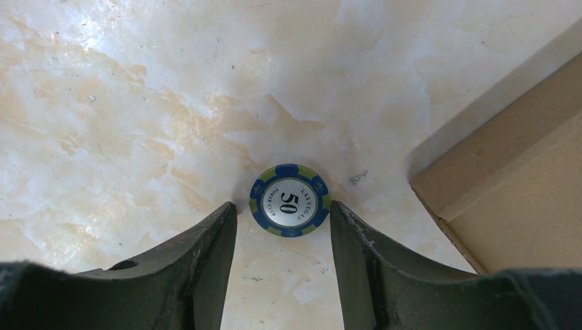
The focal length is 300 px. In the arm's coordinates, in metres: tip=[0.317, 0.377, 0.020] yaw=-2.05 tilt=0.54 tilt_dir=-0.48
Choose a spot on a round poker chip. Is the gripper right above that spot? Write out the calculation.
Round poker chip: at (289, 203)
Going straight down, the gripper lands at: (283, 207)
Error right in the image ~ 0.004 m
Error up in the image ~ 0.004 m
Image right, in the arm's axes = (cos(yaw), sin(yaw)) = (cos(-2.05), sin(-2.05)) = (-0.461, -0.887)
Image up, in the arm's axes = (-sin(yaw), cos(yaw)) = (0.887, -0.461)
Move = error right * image right + error up * image up = 0.004 * (-0.461, -0.887) + 0.004 * (0.887, -0.461) = (0.002, -0.005) m
Goal = tip + move = (0.317, 0.377) + (0.002, -0.005) = (0.319, 0.372) m
Distance to move = sqrt(0.002**2 + (-0.005)**2) = 0.005 m
Lined up (within 0.02 m)? 0.005 < 0.02, so yes
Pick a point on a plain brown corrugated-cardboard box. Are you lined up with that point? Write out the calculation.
Plain brown corrugated-cardboard box: at (467, 182)
Going straight down, the gripper lands at: (283, 207)
Error right in the image ~ 0.073 m
Error up in the image ~ 0.026 m
Image right, in the arm's axes = (cos(yaw), sin(yaw)) = (cos(-2.05), sin(-2.05)) = (-0.461, -0.887)
Image up, in the arm's axes = (-sin(yaw), cos(yaw)) = (0.887, -0.461)
Move = error right * image right + error up * image up = 0.073 * (-0.461, -0.887) + 0.026 * (0.887, -0.461) = (-0.011, -0.077) m
Goal = tip + move = (0.317, 0.377) + (-0.011, -0.077) = (0.306, 0.300) m
Distance to move = sqrt((-0.011)**2 + (-0.077)**2) = 0.078 m
Lined up (within 0.02 m)? 0.078 >= 0.02, so no
